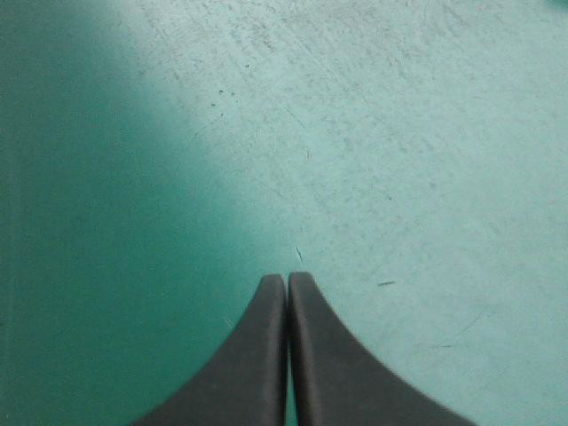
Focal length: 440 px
the spot at pixel (250, 22) camera distance - 356mm
closest to lens, the spot at pixel (64, 339) or the spot at pixel (268, 351) - the spot at pixel (268, 351)
3D distance between the spot at pixel (506, 123) and the spot at pixel (64, 339) - 290mm
distance from the spot at pixel (280, 30) to the spot at pixel (268, 351) - 306mm
the spot at pixel (280, 30) depth (from camera) - 344mm
true distance the spot at pixel (504, 356) to the spot at pixel (250, 22) - 290mm
depth to the spot at pixel (504, 356) - 207mm
distance camera to the spot at pixel (506, 123) - 263mm
